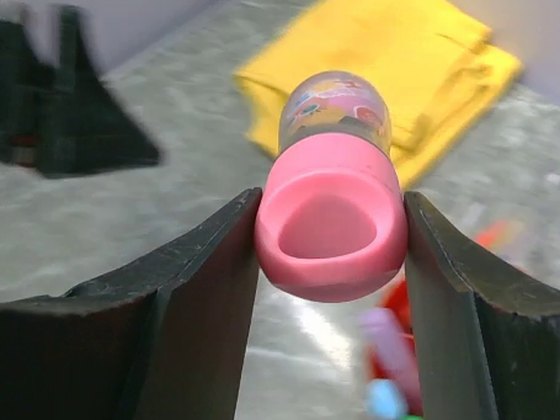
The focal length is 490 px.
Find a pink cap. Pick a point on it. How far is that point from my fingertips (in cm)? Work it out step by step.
Where the fingertips would meet: pixel (331, 203), depth ≈ 14.9 cm
Pink cap: pixel (330, 226), depth ≈ 12.4 cm
Forward = object depth − fingertip depth = 12.4 − 14.9 = -2.5 cm
Right of the fingertips ≈ 0.1 cm
Down from the fingertips ≈ 0.3 cm
Straight-line distance = √(forward² + right² + down²) = √((-2.5)² + 0.1² + 0.3²) = 2.5 cm
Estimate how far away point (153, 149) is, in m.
0.340
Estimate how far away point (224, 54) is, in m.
0.660
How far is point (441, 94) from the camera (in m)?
0.561
